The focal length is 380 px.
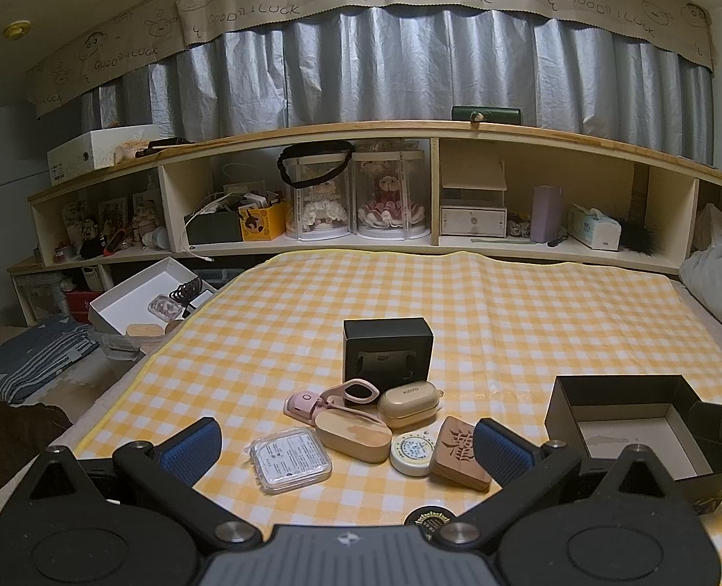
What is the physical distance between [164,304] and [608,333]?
99.8 centimetres

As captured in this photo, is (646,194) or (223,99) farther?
(223,99)

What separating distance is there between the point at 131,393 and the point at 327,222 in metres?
0.681

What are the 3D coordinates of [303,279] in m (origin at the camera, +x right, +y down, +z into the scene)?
(-0.119, -0.029, 0.783)

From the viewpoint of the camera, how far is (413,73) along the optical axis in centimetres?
100.9

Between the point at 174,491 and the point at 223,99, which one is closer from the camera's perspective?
the point at 174,491

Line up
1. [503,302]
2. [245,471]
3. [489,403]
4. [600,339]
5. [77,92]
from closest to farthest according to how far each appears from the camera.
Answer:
1. [245,471]
2. [489,403]
3. [600,339]
4. [503,302]
5. [77,92]

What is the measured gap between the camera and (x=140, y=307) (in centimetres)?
83.1

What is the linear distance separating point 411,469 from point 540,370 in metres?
0.278

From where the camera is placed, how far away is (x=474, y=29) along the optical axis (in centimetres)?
91.5

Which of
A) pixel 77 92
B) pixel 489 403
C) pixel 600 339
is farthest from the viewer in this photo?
pixel 77 92

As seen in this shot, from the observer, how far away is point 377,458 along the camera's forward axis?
37.2cm

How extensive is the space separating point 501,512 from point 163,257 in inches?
44.73

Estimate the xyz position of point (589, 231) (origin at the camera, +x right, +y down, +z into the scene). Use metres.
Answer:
(0.612, -0.179, 0.884)

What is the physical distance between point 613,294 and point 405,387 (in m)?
0.569

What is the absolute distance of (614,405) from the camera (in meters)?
0.397

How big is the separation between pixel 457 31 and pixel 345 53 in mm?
348

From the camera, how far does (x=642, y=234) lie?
2.966 feet

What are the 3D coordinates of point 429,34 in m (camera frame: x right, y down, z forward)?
(0.214, -0.799, 0.960)

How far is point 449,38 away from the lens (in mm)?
943

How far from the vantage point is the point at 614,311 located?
637 mm

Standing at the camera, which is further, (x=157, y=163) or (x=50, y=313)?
(x=50, y=313)

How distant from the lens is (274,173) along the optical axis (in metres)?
1.128
